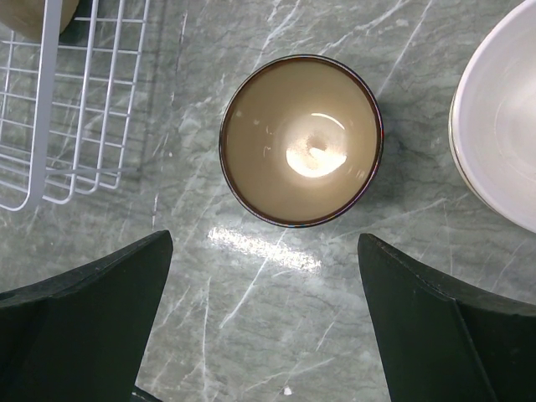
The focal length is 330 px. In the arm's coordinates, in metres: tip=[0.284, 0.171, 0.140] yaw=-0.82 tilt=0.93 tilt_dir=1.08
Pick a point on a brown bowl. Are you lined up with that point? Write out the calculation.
Brown bowl: pixel (302, 130)
Where the gripper would land, going straight down: (310, 226)
Error right in the picture ≈ -0.021 m
Error up in the picture ≈ 0.071 m
Picture right, in the arm's axes = (cos(yaw), sin(yaw)) = (cos(-0.82), sin(-0.82)) = (0.682, -0.731)
Picture up, in the arm's axes = (-sin(yaw), cos(yaw)) = (0.731, 0.682)
Move = error right × picture right + error up × picture up = -0.021 × (0.682, -0.731) + 0.071 × (0.731, 0.682) = (0.038, 0.064) m
New position = tip + move = (0.284, 0.171) + (0.038, 0.064) = (0.322, 0.235) m
Distance to move = √(0.038² + 0.064²) = 0.074 m
Lined up (within 0.02 m)? 0.074 ≥ 0.02, so no
